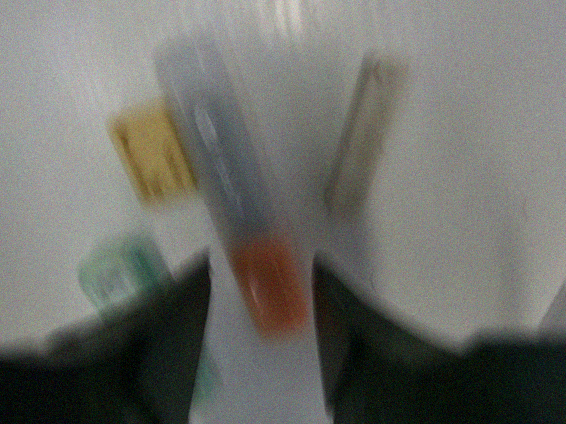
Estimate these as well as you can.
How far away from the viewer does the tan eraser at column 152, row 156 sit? 13.9 cm
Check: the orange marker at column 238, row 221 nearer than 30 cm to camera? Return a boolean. true
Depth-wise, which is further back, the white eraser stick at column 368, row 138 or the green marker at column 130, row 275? the green marker
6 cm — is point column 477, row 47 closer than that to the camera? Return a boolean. false
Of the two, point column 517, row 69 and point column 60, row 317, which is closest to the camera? point column 517, row 69
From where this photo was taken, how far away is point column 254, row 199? 14.6 cm
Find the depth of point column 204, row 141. 13.6 cm
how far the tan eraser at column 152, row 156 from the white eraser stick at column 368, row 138 7.4 cm
